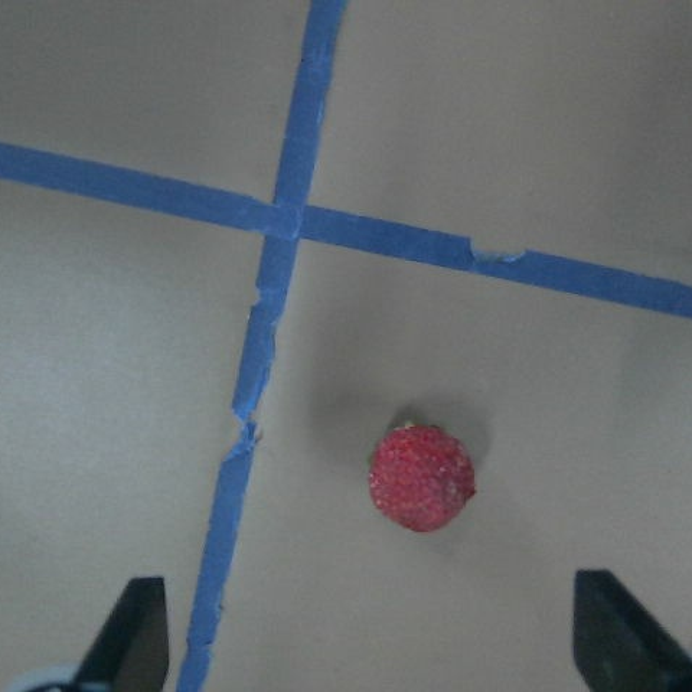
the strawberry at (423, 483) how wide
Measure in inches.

About 1.1 in.

